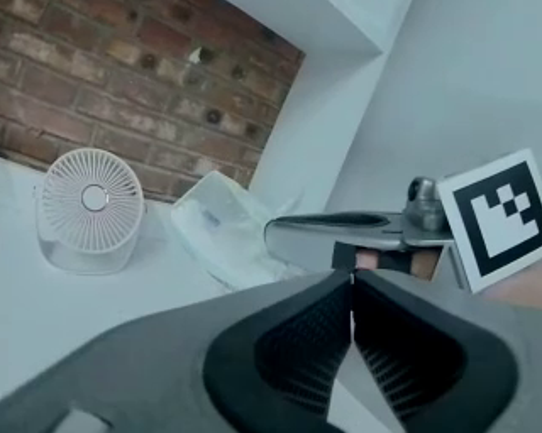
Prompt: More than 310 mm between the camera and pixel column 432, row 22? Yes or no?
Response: yes

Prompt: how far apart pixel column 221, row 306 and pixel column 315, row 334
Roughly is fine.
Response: approx. 34 mm

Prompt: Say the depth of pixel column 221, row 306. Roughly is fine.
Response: approx. 89 mm

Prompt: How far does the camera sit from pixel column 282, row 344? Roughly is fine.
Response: approx. 79 mm

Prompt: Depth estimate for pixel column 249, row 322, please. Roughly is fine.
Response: approx. 79 mm

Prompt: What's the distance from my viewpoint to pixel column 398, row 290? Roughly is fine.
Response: approx. 86 mm

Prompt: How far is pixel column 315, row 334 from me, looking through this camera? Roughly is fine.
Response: approx. 93 mm

